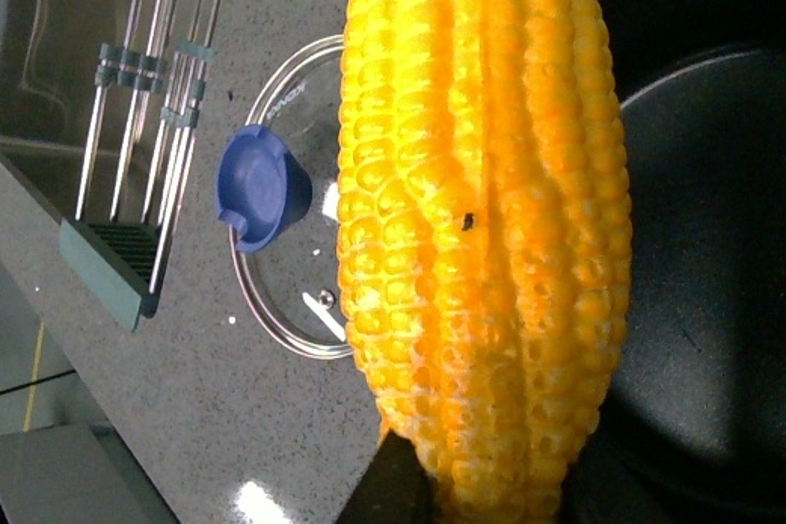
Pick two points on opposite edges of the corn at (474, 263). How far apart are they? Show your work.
True size ≈ 3.9 cm
Opposite edges: (340, 263), (628, 263)
Size in pixels = 628 - 340 = 288 px
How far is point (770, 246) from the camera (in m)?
0.189
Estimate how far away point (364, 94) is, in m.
0.085
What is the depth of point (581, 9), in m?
0.084
